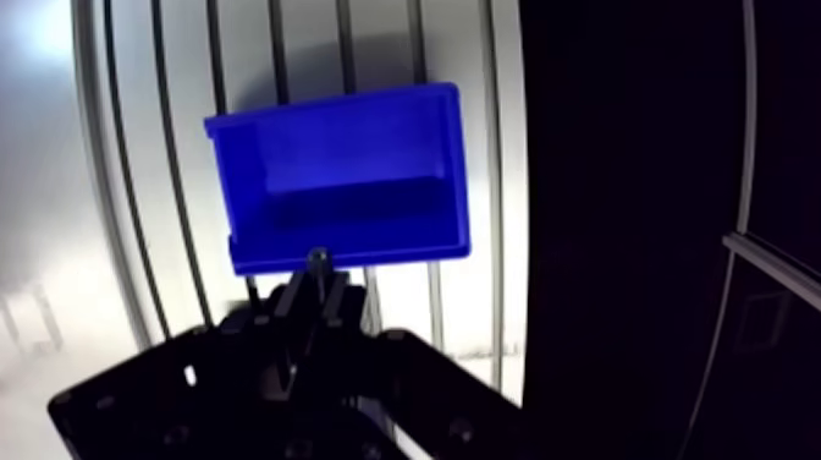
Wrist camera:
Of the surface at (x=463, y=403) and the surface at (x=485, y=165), the surface at (x=485, y=165) is lower.
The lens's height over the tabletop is 33.6 cm.
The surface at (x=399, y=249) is 6.5 cm above the tabletop.
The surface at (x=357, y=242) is 5.2 cm above the tabletop.
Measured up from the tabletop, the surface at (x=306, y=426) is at 26.7 cm.
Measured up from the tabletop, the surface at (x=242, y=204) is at 2.3 cm.
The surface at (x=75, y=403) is 26.1 cm above the tabletop.
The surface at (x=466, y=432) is 25.9 cm above the tabletop.
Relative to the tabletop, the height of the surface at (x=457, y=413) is 25.4 cm.
